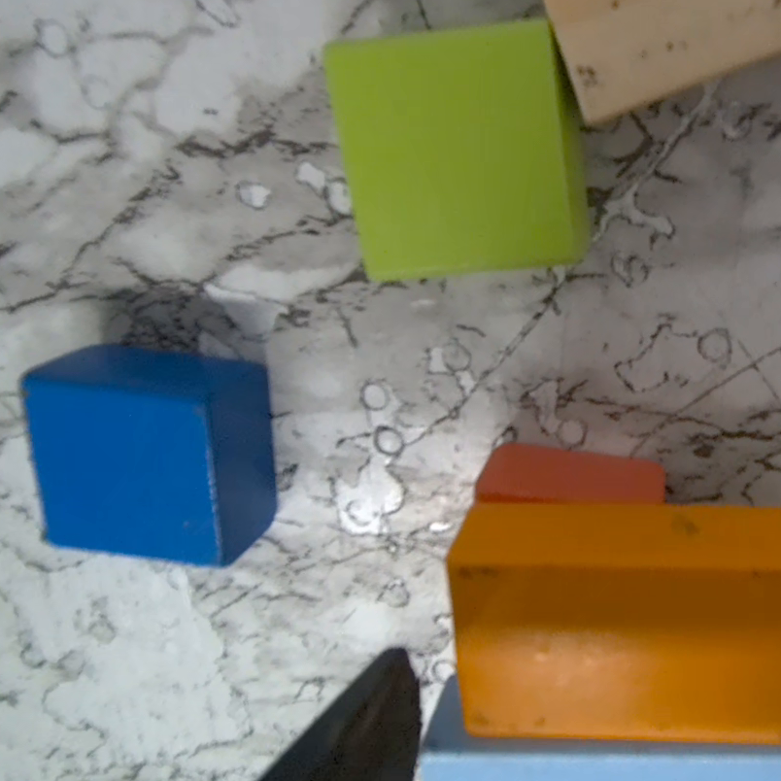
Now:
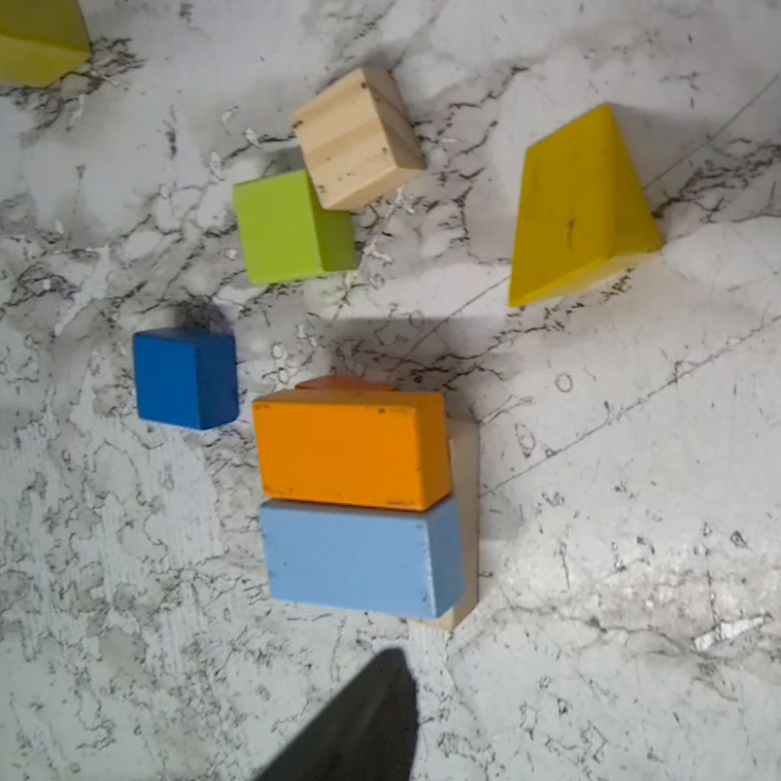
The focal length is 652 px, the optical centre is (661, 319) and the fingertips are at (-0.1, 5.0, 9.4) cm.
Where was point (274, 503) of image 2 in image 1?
[486, 743]
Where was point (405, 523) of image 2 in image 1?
out of view
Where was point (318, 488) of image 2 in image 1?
[598, 713]
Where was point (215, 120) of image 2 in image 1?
out of view
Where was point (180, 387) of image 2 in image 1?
[175, 490]
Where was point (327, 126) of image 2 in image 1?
out of view
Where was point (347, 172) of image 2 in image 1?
[665, 40]
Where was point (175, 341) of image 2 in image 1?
[151, 394]
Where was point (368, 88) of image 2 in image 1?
out of view
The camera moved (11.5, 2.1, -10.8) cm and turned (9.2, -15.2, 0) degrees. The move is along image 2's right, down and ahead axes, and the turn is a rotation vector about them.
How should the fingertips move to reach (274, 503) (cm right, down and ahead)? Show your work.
In image 1: (486, 743)
Lens distortion: small
Without the rotation = (486, 743) rotated by (-9.2, 15.2, 0) degrees = (653, 890)
Shift in y = 890 - 503 = 387 px
Pixels from centre = 890 - 319 = 571 px
Depth = (focal length * move down - pixels from centre * move ahead) / shift = (652 * 2.1 - 571 * (-10.8)) / 387 = (1369.2 - (-6166.8)) / 387 = 7536 / 387 = 19.5 cm
Right of the camera ≈ -11.6 cm
Down from the camera ≈ 5.2 cm
From the fingertips = (right, down, depth) - fingertips = (-11.6, 5.2, 19.5) - (-0.1, 5.0, 9.4) = (-11.5, 0.2, 10.1) cm
Between the fingers? no
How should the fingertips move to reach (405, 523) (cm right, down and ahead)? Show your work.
In image 1: out of view, so can't triangulate
Depth ≈ 18.2 cm
Right of the camera ≈ -7.1 cm
Down from the camera ≈ 5.3 cm
From the fingertips = (right, down, depth) - fingertips = (-7.1, 5.3, 18.2) - (-0.1, 5.0, 9.4) = (-7.0, 0.3, 8.8) cm
Between the fingers? no
